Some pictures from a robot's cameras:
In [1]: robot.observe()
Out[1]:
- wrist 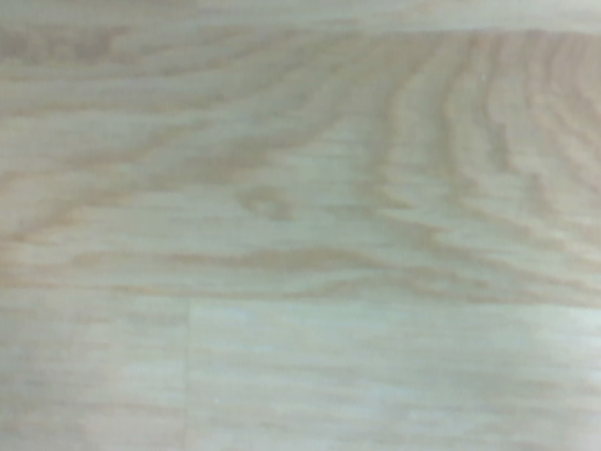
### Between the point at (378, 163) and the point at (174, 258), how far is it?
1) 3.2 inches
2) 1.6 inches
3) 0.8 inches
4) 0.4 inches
2)

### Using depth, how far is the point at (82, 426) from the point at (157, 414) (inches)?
0.6 inches

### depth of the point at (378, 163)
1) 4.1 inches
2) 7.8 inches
2)

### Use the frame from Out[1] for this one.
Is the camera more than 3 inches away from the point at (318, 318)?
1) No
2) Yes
2)

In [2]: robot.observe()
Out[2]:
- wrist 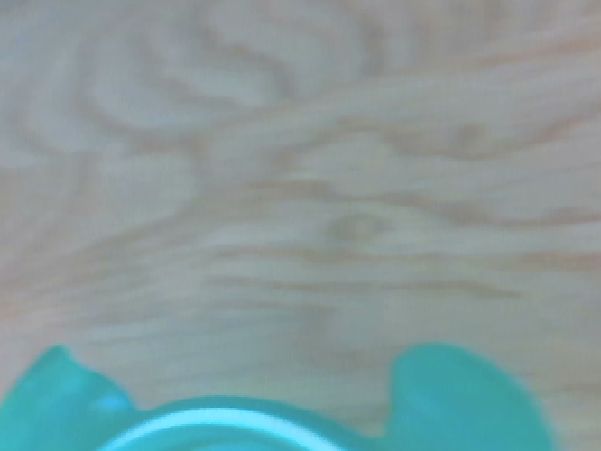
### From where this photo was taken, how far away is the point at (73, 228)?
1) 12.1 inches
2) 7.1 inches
1)

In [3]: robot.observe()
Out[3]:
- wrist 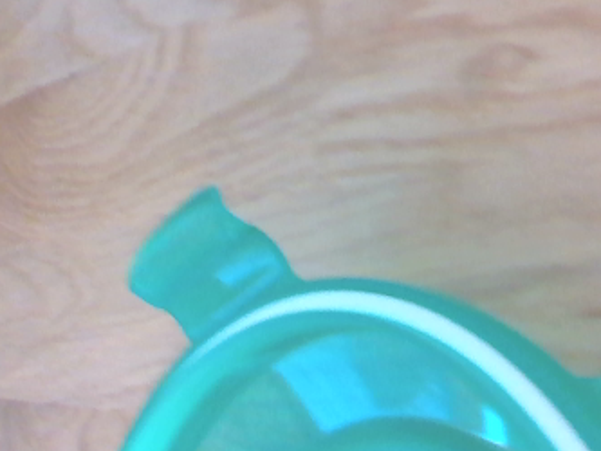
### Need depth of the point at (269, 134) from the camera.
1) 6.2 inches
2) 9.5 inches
2)

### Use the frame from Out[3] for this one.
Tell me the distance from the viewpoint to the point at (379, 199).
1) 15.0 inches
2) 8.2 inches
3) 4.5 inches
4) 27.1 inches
2)

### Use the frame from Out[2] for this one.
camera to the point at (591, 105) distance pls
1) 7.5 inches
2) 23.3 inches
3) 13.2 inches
1)

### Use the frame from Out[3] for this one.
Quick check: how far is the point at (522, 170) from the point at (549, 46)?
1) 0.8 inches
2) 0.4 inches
1)

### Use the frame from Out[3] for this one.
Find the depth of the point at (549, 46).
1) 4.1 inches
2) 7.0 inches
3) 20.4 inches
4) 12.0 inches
2)

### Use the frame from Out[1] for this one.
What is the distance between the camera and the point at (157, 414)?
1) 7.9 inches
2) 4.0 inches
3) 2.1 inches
1)

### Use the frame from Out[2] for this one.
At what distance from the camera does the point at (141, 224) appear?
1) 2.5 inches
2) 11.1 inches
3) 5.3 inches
2)

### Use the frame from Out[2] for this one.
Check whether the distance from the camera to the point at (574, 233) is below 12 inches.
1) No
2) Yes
2)

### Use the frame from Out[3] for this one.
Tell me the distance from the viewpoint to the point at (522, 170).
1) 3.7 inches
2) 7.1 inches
2)

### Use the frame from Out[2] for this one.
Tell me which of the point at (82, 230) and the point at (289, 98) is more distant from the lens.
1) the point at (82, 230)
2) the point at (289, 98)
1)

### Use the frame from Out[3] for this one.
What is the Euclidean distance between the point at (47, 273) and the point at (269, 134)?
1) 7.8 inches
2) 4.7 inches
2)

